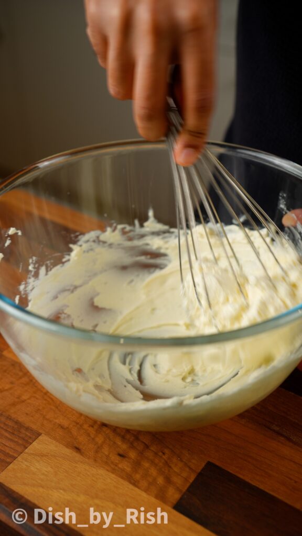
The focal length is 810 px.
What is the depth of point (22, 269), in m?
0.59
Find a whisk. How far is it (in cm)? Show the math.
Pixel: (201, 197)
Edges: (169, 97), (246, 303)
Apparent span = sqrt((246 - 169)**2 + (303 - 97)**2) = 220 px
True span ~ 15.0 cm
Depth = focal length * true span / apparent span = 810 * 15.0 / 220 = 55.2 cm
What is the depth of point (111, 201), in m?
0.64
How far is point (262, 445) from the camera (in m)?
0.50
